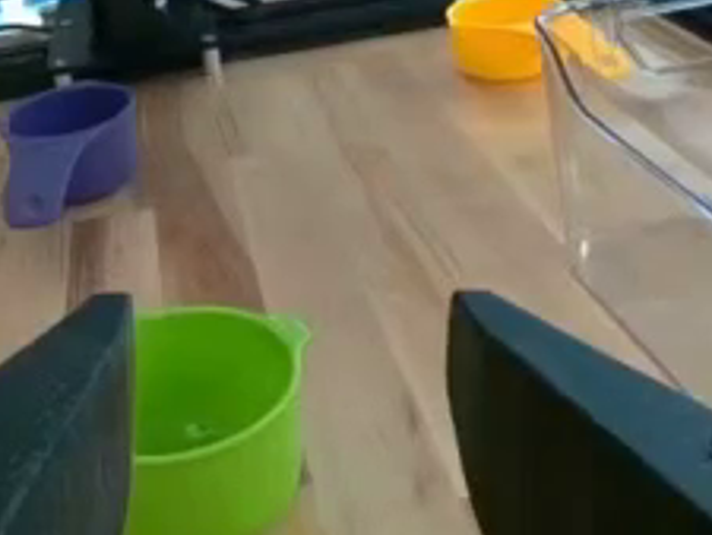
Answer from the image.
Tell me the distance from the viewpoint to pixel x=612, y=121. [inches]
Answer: roughly 22.9 in
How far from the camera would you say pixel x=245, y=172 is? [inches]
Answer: roughly 22.4 in
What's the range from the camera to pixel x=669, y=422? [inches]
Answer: roughly 3.1 in
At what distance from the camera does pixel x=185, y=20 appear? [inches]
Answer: roughly 28.3 in
